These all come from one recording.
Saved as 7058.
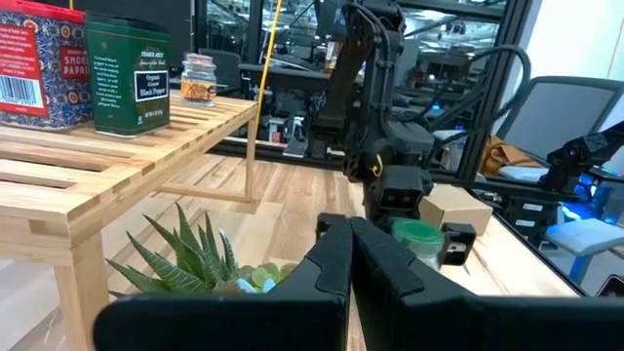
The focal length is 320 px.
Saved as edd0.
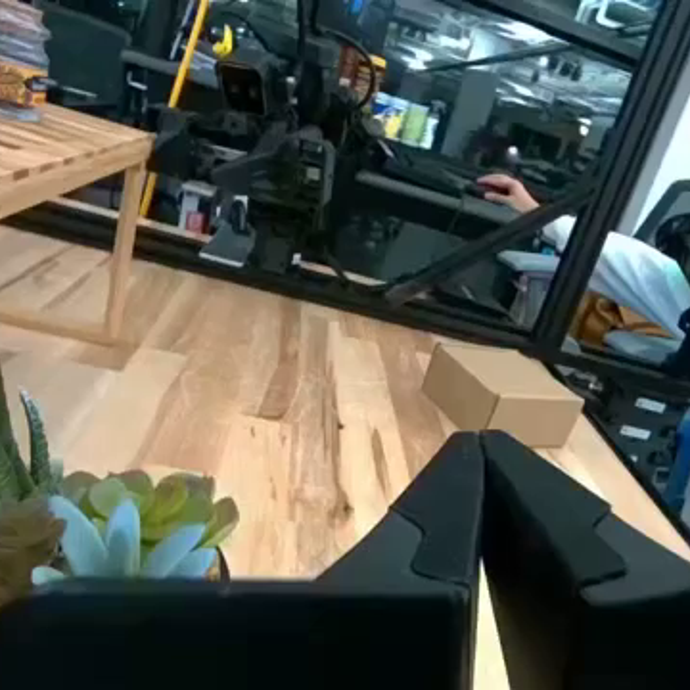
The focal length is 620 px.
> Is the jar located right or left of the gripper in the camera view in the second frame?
Left.
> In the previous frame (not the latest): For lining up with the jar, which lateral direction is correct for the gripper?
Left.
